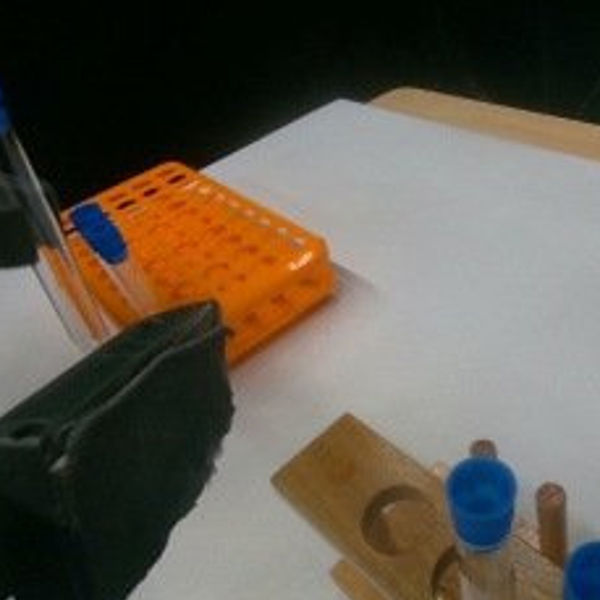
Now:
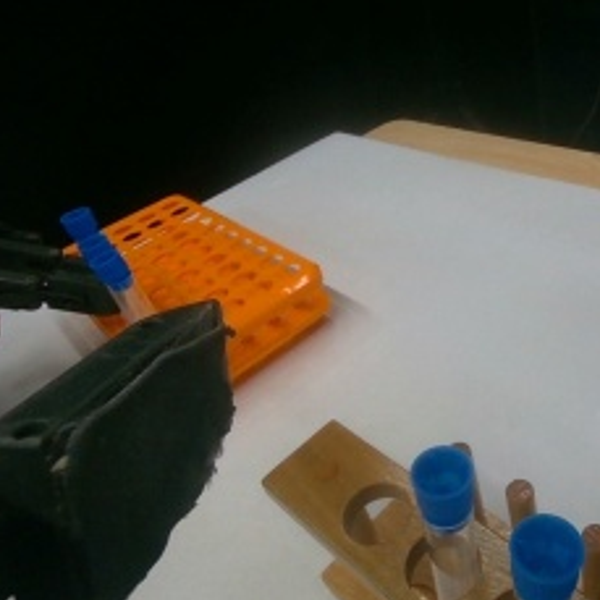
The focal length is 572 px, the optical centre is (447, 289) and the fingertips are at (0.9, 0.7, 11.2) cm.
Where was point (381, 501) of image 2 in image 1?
[399, 502]
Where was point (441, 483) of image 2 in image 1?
[477, 497]
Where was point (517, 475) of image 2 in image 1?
[542, 473]
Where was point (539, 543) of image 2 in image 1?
[593, 571]
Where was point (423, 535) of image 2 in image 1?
[452, 547]
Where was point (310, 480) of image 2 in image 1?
[323, 480]
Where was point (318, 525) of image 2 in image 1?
[334, 531]
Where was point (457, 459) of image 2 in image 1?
[497, 473]
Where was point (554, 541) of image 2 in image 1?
out of view
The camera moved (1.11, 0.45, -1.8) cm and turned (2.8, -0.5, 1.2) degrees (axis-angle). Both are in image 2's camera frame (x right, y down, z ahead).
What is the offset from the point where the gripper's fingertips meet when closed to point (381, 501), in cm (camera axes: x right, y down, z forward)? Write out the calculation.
In image 1: (399, 502)
Lens distortion: small
Without the rotation = (399, 502) rotated by (-2.8, 0.5, -1.2) degrees = (408, 535)
Disparity in y = 535 - 501 = 34 px
Pixels from centre = 535 - 289 = 246 px
Depth = (focal length · move down - pixels from centre · move ahead) / disparity = (572 · 0.45 - 246 · (-1.8)) / 34 = (257.4 - (-442.8)) / 34 = 700.2 / 34 = 20.6 cm
Right of the camera = (x - centre x) · depth / focal length = (381 - 447) · 20.6 / 572 = -2.4 cm
Down from the camera = (y - centre y) · depth / focal length = (501 - 289) · 20.6 / 572 = 7.6 cm
Offset = (right, down, depth) - fingertips = (-2.4, 7.6, 20.6) - (0.9, 0.7, 11.2) = (-3.3, 6.9, 9.4) cm
Between the fingers? no
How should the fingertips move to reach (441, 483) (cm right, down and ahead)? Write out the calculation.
In image 1: (477, 497)
Lens distortion: small
Without the rotation = (477, 497) rotated by (-2.8, 0.5, -1.2) degrees = (487, 529)
Disparity in x = 487 - 441 = 46 px
Pixels from centre = 487 - 447 = 40 px
Depth = (focal length · move right - pixels from centre · move ahead) / disparity = (572 · 1.11 - 40 · (-1.8)) / 46 = (634.92 - (-72)) / 46 = 706.92 / 46 = 15.4 cm
Right of the camera = (x - centre x) · depth / focal length = (441 - 447) · 15.4 / 572 = -0.2 cm
Down from the camera = (y - centre y) · depth / focal length = (483 - 289) · 15.4 / 572 = 5.2 cm
Offset = (right, down, depth) - fingertips = (-0.2, 5.2, 15.4) - (0.9, 0.7, 11.2) = (-1.1, 4.5, 4.2) cm
Between the fingers? no
